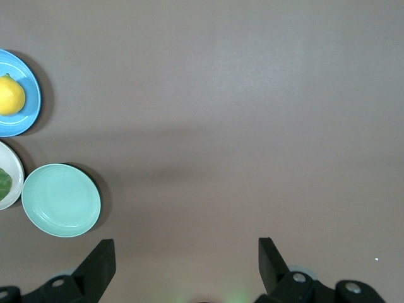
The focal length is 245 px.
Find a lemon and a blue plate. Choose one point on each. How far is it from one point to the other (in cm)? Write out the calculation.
Lemon: at (11, 94), depth: about 51.9 cm
Blue plate: at (31, 110), depth: about 56.4 cm
Difference in the image plane: about 2.8 cm
Depth difference = 56.4 - 51.9 = 4.5 cm
Straight-line distance = sqrt(difference in the image plane^2 + depth difference^2) = sqrt(2.8^2 + 4.5^2) = 5.3 cm
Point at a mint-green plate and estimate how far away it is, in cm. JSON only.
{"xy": [60, 199], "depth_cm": 62.0}
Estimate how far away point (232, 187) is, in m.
0.61
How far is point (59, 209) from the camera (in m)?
0.63
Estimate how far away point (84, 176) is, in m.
0.60
